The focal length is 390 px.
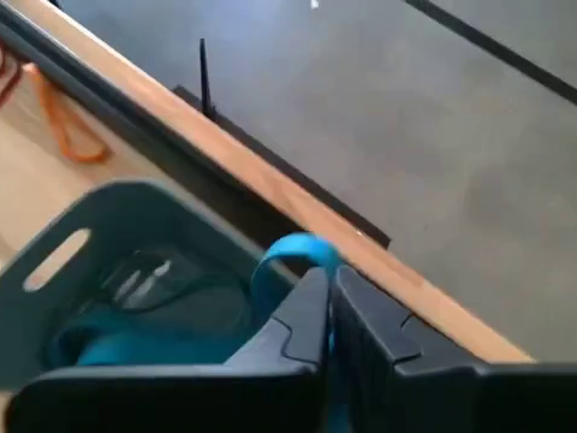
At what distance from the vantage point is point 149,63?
1350mm

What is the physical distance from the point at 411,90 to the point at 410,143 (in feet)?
0.71

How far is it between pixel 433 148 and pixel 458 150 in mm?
86

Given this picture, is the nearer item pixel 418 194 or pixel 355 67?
pixel 418 194

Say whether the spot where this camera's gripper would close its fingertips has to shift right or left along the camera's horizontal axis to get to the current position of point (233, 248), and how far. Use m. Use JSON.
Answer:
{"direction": "left", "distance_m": 0.036}

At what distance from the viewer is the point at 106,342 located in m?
0.18

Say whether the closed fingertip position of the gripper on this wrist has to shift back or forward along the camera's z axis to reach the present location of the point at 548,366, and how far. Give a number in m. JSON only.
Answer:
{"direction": "back", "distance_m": 0.073}

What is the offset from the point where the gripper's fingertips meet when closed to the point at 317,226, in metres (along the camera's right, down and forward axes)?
(0.004, -0.013, 0.115)

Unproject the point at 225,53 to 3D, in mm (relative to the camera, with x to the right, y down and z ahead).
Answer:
(-222, -574, 1377)

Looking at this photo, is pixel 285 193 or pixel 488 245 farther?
pixel 488 245

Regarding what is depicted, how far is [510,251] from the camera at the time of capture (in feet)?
3.80

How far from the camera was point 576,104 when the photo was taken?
1.37 metres

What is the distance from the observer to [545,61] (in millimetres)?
1435

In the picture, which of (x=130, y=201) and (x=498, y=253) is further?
(x=498, y=253)

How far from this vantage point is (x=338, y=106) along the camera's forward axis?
1.31 m

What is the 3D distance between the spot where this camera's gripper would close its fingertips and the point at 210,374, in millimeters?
77

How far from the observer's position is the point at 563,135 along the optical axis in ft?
4.33

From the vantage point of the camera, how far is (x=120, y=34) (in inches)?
54.73

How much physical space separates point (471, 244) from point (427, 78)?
617 mm

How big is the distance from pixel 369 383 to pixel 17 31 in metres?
0.30

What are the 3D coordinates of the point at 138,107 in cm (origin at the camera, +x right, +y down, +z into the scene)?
(-8.9, -6.5, 23.3)

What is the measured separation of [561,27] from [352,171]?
1.10 m

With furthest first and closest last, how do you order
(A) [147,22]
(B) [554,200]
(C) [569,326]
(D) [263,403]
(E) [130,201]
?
(A) [147,22], (B) [554,200], (C) [569,326], (E) [130,201], (D) [263,403]

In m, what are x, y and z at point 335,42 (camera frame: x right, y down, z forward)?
(0.174, -0.633, 1.417)

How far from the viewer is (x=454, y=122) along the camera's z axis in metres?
1.31

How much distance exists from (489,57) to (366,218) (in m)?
0.83

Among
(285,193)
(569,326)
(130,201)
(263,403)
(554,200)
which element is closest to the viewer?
(263,403)
